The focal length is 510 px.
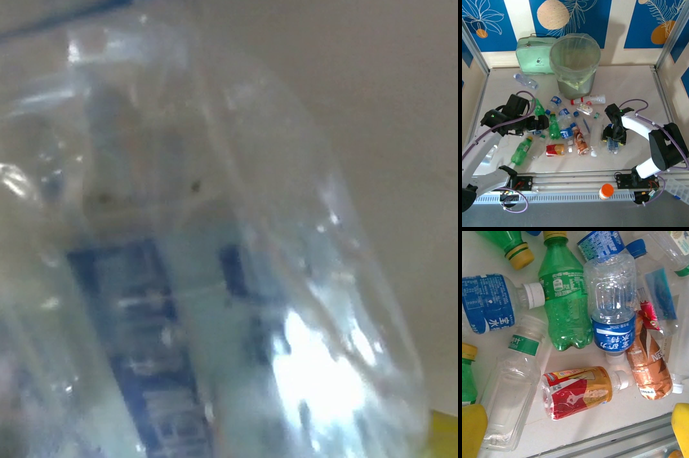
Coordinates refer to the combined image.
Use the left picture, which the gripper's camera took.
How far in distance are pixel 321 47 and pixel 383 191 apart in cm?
2.5

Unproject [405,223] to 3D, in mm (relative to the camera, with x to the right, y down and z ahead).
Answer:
(29, -1, 86)

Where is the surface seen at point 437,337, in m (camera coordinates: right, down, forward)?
(0.039, 0.020, 0.098)

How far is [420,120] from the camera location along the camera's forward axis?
7.7 cm

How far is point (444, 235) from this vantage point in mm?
87

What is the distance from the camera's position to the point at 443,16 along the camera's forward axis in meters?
0.070

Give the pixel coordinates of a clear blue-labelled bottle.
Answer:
(159, 358)

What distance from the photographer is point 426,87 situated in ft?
0.244

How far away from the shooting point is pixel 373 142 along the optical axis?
78 millimetres

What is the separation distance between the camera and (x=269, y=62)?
7.2cm

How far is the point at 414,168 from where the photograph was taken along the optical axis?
0.081m

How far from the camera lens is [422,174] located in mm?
81
